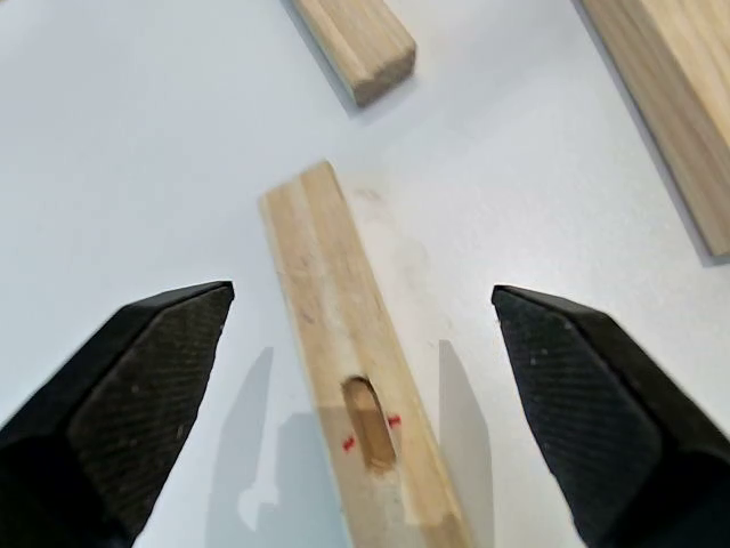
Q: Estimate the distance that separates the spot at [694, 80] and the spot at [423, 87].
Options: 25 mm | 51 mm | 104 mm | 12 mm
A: 104 mm
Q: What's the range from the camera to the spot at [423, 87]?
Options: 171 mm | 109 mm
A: 171 mm
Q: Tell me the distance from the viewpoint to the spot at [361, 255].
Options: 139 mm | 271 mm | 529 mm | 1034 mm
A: 139 mm
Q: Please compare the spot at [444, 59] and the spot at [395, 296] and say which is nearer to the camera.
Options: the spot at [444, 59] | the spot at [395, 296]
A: the spot at [395, 296]
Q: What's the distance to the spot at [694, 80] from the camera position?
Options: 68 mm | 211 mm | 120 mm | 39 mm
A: 120 mm
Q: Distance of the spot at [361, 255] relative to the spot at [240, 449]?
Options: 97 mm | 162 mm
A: 97 mm
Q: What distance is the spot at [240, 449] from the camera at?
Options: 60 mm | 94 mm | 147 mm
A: 147 mm
